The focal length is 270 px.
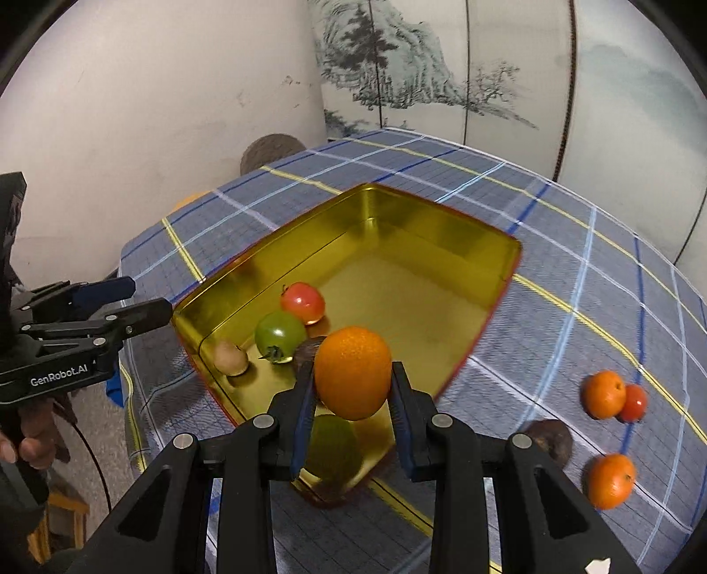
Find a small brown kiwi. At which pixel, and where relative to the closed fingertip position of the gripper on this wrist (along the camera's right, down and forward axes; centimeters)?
(230, 358), offset (-8.4, 0.4, 4.3)

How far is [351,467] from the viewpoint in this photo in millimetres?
140

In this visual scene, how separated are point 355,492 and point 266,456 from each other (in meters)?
0.098

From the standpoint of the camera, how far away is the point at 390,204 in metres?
0.270

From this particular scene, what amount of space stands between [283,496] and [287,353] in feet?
0.311

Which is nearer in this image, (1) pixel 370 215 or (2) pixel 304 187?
(1) pixel 370 215

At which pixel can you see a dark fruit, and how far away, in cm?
(548, 442), 11.0 cm

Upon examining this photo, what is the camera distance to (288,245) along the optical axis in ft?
0.780

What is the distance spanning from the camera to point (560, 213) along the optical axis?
309mm

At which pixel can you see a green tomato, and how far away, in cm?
(279, 336), 17.2 cm

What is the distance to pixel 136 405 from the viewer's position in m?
0.166

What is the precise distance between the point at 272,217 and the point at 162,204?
140.4 centimetres

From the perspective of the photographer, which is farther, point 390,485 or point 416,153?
point 416,153

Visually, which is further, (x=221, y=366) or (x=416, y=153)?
(x=416, y=153)

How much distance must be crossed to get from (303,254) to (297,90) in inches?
66.29

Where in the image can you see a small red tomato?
(633, 403)

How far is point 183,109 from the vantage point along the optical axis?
983 mm

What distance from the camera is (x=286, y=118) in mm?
1393

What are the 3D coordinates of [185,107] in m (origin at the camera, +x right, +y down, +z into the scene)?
(-0.893, -1.045, 0.983)

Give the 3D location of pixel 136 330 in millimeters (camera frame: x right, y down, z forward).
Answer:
(-125, 17, 121)

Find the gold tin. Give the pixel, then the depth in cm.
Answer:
[424,230], 26.0 cm

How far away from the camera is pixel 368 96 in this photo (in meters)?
1.139
